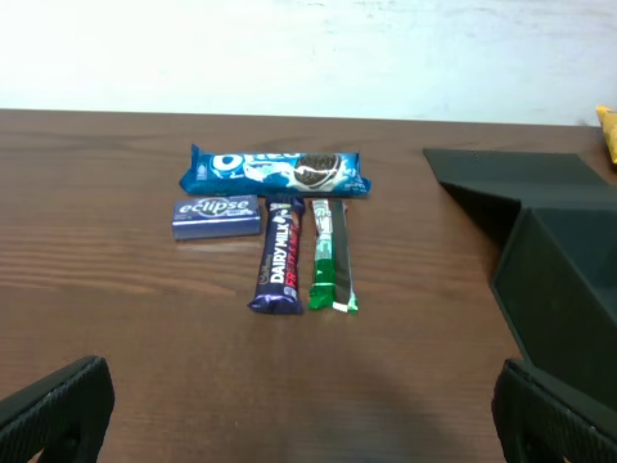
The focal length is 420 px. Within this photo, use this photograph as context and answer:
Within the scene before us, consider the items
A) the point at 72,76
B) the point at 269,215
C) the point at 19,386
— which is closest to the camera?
the point at 19,386

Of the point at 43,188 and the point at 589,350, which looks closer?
the point at 589,350

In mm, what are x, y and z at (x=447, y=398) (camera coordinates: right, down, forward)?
(89, 107, 268)

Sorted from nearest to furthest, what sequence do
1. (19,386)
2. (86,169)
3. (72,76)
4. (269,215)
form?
(19,386)
(269,215)
(86,169)
(72,76)

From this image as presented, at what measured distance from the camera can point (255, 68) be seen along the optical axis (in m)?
0.596

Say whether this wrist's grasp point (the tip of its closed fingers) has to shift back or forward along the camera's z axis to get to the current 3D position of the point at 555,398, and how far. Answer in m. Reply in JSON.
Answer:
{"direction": "back", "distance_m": 0.021}

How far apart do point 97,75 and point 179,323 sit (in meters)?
0.465

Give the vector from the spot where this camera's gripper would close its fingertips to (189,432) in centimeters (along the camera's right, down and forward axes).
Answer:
(-6.7, 8.4, 14.7)

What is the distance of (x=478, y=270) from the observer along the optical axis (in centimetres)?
36.5

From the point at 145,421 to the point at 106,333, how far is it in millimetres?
79

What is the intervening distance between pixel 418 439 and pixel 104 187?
38.8 cm

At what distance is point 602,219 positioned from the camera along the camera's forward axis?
307 millimetres

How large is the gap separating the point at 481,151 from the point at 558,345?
34.0 centimetres

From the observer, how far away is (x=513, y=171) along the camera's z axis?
509 millimetres

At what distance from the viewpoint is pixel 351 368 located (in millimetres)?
282

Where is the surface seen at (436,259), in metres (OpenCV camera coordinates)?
(0.114, 0.025, 0.375)

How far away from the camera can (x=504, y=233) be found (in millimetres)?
409

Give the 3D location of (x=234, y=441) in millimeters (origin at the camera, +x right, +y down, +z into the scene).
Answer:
(-43, 122, 240)

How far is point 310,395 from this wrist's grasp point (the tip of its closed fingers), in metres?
0.184

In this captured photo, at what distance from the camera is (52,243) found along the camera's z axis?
37.0 cm

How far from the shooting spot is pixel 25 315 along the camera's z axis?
0.305 meters

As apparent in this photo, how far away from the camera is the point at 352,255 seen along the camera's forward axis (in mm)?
374

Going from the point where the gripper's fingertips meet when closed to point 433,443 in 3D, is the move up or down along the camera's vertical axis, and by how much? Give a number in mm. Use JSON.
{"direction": "down", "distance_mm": 90}

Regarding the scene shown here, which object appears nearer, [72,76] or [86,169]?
[86,169]

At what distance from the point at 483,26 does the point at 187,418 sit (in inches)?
23.33

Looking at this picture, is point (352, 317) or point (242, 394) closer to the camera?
point (242, 394)

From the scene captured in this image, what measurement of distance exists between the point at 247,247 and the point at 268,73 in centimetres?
33.0
